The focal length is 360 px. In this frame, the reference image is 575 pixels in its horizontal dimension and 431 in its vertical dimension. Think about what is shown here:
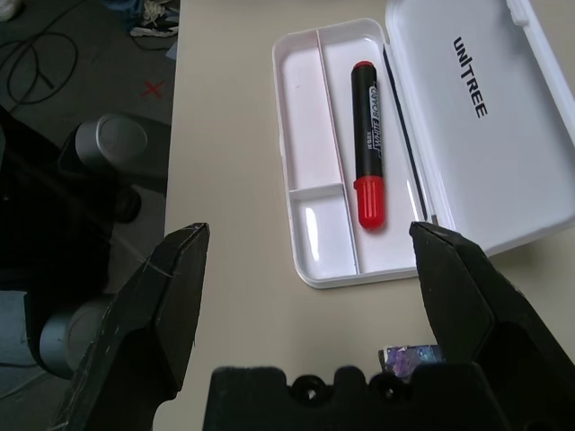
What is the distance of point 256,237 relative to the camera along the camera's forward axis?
236 millimetres

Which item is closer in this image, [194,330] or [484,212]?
[194,330]

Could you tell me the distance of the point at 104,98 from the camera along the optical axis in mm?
1279

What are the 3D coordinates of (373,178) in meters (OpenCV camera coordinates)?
(0.056, -0.023, 0.218)

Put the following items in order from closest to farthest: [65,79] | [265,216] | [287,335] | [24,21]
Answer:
[287,335], [265,216], [65,79], [24,21]

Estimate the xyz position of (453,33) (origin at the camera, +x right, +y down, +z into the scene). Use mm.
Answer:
(97, -102, 199)

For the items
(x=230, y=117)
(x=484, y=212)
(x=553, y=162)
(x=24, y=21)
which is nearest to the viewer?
(x=553, y=162)

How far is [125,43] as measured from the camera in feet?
4.472

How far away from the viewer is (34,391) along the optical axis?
0.990 metres

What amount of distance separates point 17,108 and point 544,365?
1.737 metres

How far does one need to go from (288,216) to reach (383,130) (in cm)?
8.6

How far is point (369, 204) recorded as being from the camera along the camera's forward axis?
0.705 feet

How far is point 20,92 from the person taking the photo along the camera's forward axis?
4.565 feet

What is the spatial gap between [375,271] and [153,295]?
0.484 ft

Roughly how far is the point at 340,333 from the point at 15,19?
2.036 meters

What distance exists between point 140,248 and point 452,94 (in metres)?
1.011

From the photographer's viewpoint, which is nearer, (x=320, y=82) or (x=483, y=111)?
(x=483, y=111)

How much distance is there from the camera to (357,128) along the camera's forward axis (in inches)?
9.20

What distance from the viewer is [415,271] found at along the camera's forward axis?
0.653 ft

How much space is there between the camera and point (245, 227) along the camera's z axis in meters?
0.240

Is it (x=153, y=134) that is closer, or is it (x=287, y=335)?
(x=287, y=335)

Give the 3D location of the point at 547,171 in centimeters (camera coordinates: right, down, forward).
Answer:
(10.4, -1.7, 13.7)

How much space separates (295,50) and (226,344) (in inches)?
8.76
